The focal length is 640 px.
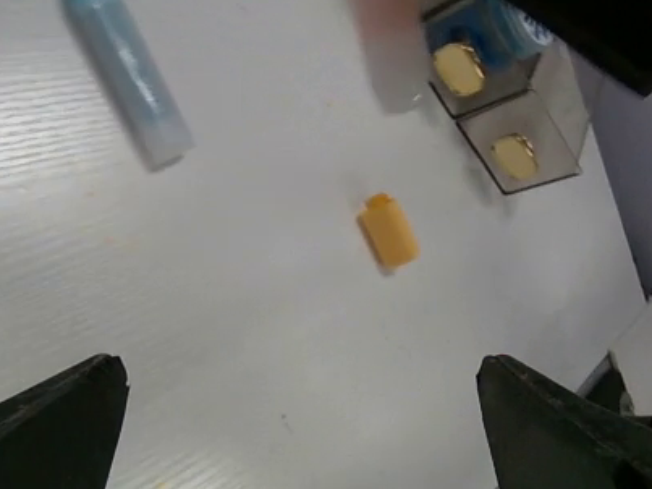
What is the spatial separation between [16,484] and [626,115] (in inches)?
29.27

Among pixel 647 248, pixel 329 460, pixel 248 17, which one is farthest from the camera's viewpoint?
pixel 647 248

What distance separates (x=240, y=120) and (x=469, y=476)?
0.28 metres

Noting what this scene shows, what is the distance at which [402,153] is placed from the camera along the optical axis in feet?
1.44

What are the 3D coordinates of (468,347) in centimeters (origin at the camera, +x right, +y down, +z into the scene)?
(10.2, 7.4, 44.9)

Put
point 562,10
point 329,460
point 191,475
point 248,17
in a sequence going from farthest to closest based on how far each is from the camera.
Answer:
point 248,17, point 329,460, point 191,475, point 562,10

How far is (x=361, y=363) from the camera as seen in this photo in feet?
1.22

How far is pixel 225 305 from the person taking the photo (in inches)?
12.35

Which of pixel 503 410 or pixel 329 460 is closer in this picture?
pixel 503 410

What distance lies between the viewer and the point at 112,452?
13.8 centimetres

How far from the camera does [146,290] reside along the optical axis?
286 millimetres

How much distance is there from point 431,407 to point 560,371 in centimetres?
18.3

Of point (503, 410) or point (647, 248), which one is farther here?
point (647, 248)

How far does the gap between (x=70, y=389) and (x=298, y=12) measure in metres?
0.33

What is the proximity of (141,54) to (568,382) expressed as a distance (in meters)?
0.43

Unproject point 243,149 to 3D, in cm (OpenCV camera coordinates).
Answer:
(-4.4, -5.0, 34.3)

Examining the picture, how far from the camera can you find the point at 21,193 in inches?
10.12

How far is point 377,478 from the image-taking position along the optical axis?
361 mm

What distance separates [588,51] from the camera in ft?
0.40

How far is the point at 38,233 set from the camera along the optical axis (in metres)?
0.26

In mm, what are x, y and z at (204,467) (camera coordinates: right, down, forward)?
(-56, 103, 286)

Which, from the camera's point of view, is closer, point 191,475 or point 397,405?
point 191,475

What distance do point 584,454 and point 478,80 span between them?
0.39 metres
